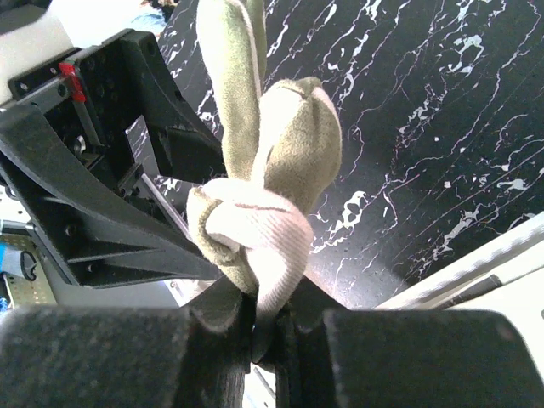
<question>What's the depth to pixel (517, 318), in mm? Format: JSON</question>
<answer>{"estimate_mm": 245}</answer>
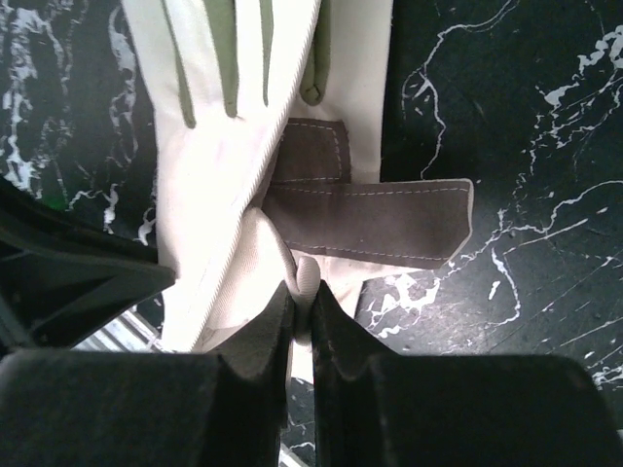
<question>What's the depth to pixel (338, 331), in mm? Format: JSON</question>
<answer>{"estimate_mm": 91}</answer>
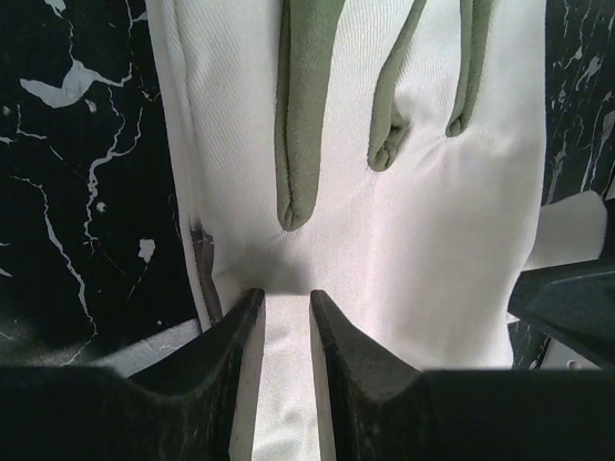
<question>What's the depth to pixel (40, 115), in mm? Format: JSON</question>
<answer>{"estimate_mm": 100}</answer>
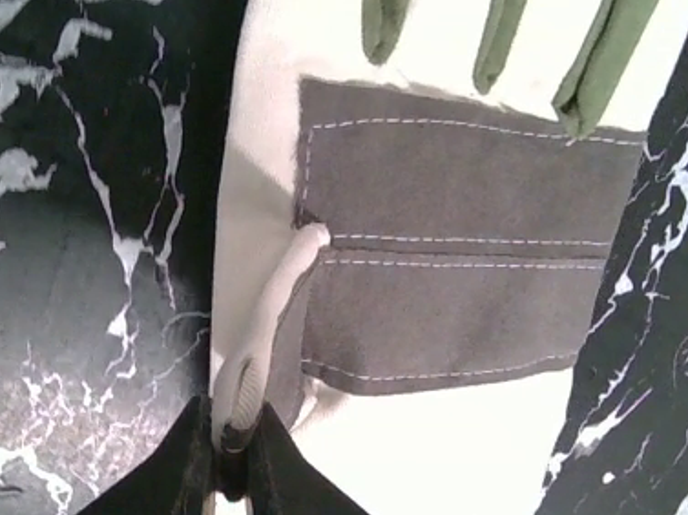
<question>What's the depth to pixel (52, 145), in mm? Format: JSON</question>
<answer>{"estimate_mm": 164}</answer>
